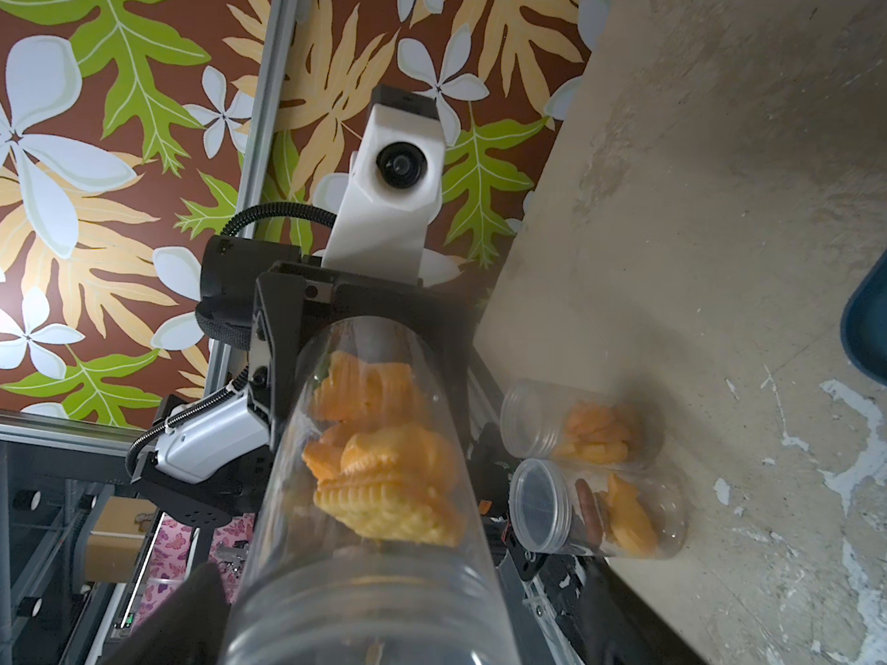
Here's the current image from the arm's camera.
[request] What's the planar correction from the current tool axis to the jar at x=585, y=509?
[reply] right by 5.6 in, down by 6.8 in
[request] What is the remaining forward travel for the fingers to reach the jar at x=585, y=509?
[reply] roughly 7.3 in
